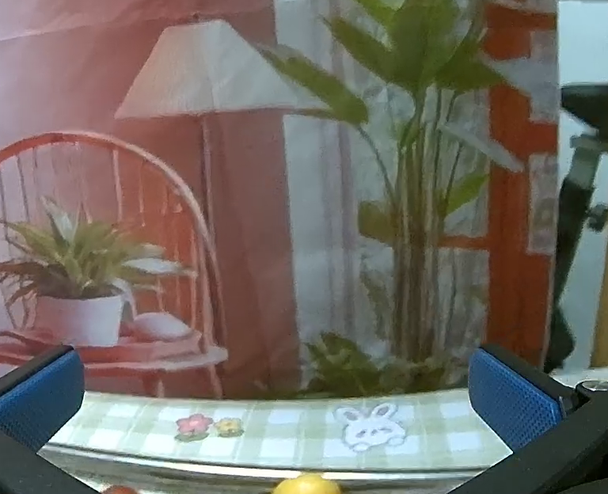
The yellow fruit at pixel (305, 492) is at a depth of 469 mm.
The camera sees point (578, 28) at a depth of 1140 mm.
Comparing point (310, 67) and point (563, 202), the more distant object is point (563, 202).
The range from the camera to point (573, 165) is 1003 mm.
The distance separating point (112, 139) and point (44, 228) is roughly 173 mm.
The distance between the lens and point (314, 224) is 807 mm.
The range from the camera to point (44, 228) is 802 mm.
